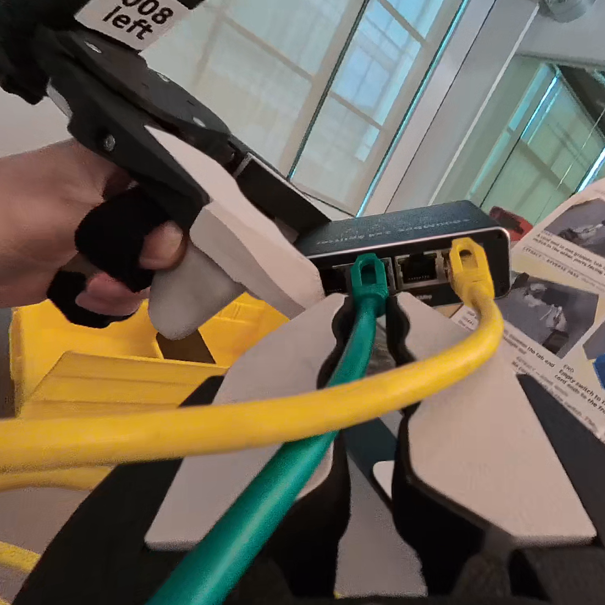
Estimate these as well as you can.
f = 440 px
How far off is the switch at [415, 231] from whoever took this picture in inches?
Approx. 6.4in
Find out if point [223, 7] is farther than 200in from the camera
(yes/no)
No
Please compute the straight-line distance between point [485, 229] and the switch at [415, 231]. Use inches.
Approx. 1.0in
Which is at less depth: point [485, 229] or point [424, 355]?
Point [424, 355]
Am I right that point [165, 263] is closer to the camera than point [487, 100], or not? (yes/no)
Yes
